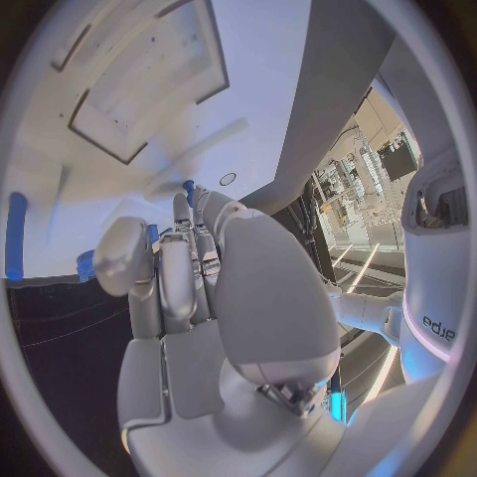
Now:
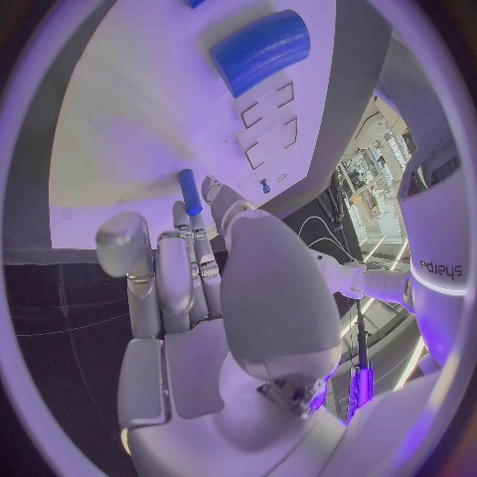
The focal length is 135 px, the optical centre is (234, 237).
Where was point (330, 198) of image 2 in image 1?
[302, 208]
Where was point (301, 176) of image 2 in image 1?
[266, 181]
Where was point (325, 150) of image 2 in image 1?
[303, 144]
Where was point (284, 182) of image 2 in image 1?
[237, 187]
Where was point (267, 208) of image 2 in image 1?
hidden
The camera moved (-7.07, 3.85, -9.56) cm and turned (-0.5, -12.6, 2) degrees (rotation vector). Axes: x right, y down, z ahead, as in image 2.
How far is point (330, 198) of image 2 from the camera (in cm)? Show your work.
In image 1: (302, 208)
Lens distortion: too large to triangulate
Depth ≈ 66.7 cm
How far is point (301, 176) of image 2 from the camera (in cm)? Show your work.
In image 1: (266, 181)
Lens distortion: too large to triangulate
Depth ≈ 30.7 cm
